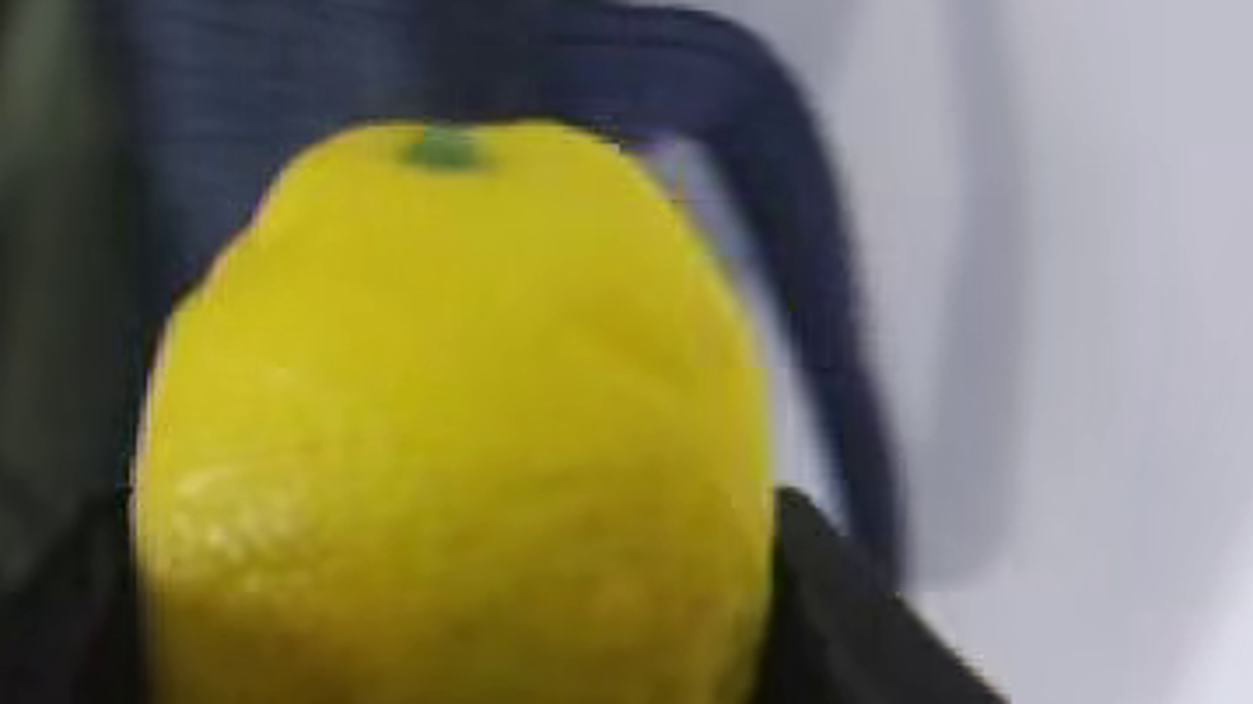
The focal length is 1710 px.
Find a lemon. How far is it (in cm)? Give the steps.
Position in the image: (453, 611)
Edges: (145, 619), (764, 619)
Apparent span = 764 - 145 = 619 px
Actual span ≈ 3.6 cm
Distance from the camera = focal length * actual span / apparent span = 1710 * 3.6 / 619 = 9.9 cm
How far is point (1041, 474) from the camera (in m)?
0.271
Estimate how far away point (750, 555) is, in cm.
10.3
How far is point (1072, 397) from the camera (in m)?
0.268
